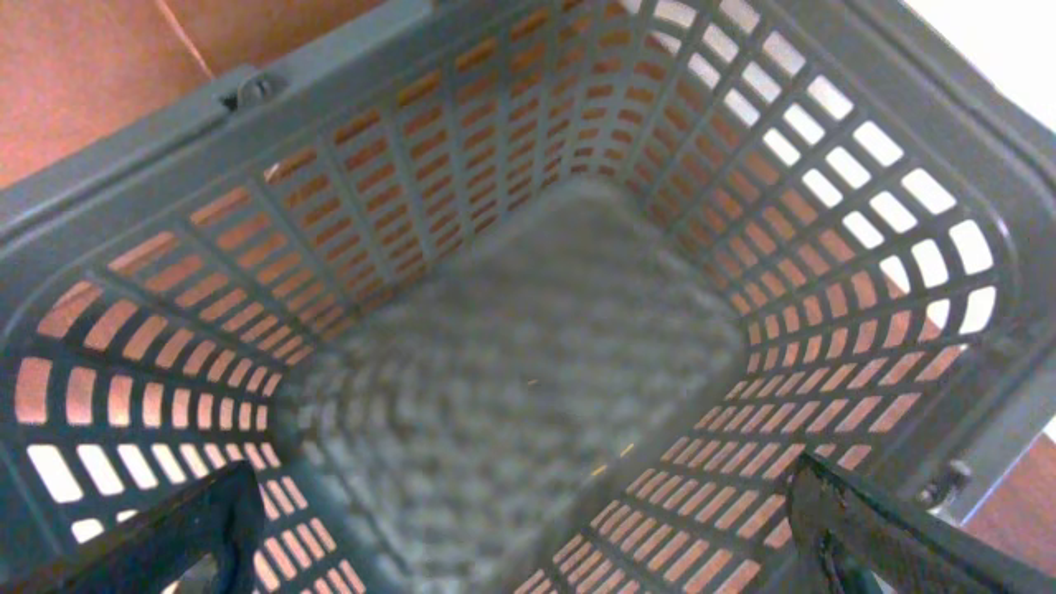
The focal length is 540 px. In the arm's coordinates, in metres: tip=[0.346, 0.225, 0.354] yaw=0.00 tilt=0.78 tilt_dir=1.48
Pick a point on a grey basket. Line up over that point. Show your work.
Grey basket: at (540, 258)
Where the gripper would land: (486, 479)
Error right in the image ≈ 0.041 m
Error up in the image ≈ 0.184 m
Image right, in the arm's axes = (cos(yaw), sin(yaw)) = (cos(0.00), sin(0.00)) = (1.000, 0.000)
Image up, in the arm's axes = (-sin(yaw), cos(yaw)) = (0.000, 1.000)
Move = error right · image right + error up · image up = 0.041 · (1.000, 0.000) + 0.184 · (0.000, 1.000) = (0.041, 0.184) m
Target = tip + move = (0.346, 0.225) + (0.041, 0.184) = (0.387, 0.409) m
Length of the move = √(0.041² + 0.184²) = 0.189 m
Lined up before the move (within 0.02 m)? 0.189 ≥ 0.02, so no
